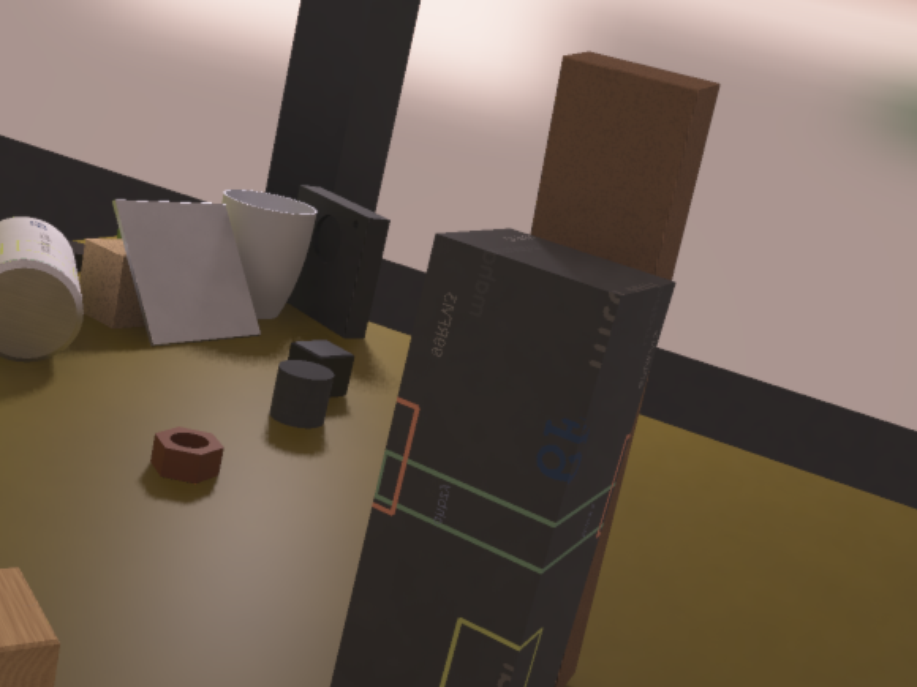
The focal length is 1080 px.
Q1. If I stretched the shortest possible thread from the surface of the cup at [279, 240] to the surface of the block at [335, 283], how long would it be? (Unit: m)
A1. 0.012

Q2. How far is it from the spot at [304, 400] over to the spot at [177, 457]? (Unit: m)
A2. 0.124

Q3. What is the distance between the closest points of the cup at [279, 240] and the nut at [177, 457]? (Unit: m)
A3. 0.292

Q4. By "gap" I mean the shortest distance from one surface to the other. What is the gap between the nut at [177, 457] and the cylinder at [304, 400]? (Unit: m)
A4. 0.087

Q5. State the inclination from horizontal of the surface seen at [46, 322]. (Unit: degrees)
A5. 90

